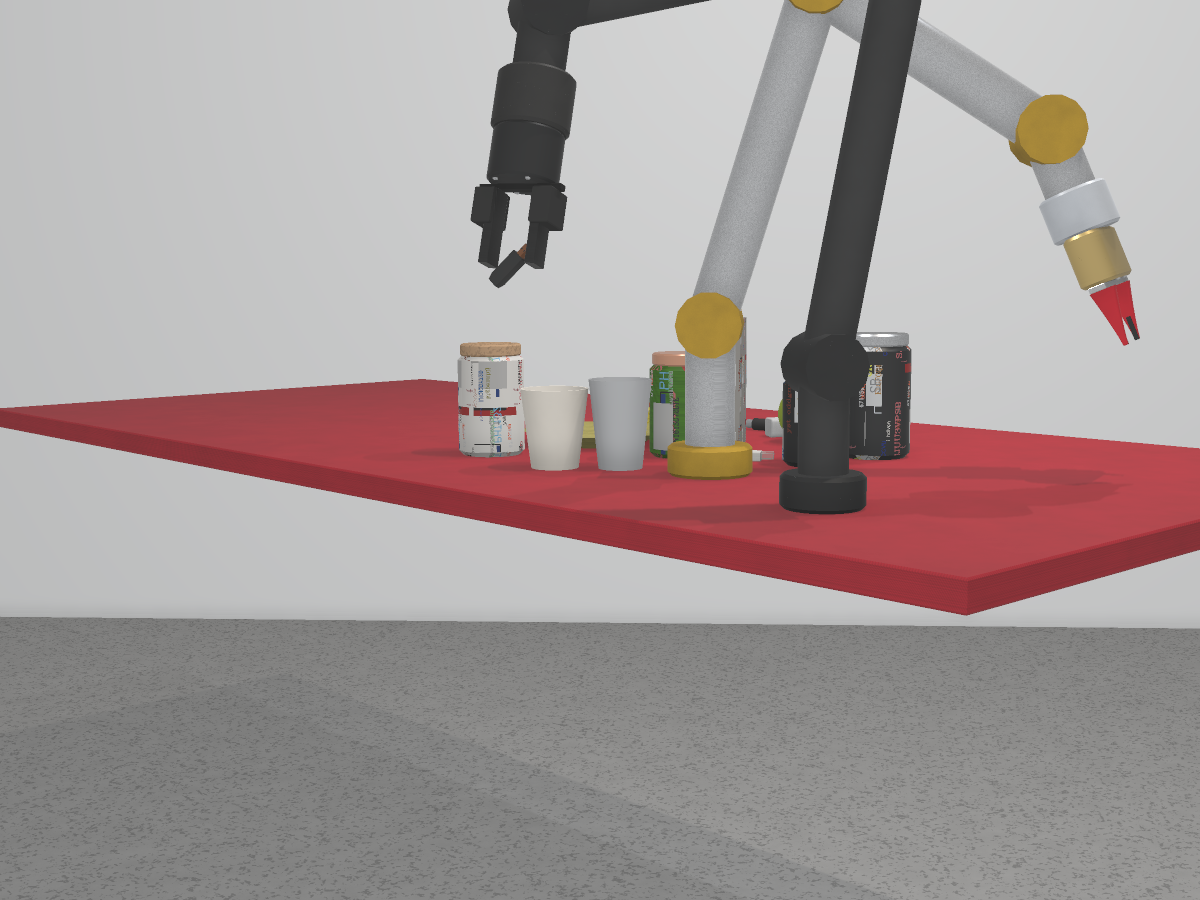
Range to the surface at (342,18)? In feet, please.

The camera sees the surface at (342,18) at a depth of 14.1 ft.

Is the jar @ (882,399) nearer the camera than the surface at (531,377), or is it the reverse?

Of the jar @ (882,399) and the surface at (531,377), nearest the camera position is the jar @ (882,399).

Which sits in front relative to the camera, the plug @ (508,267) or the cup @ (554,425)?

Of the plug @ (508,267) and the cup @ (554,425), the lower depth value goes to the plug.

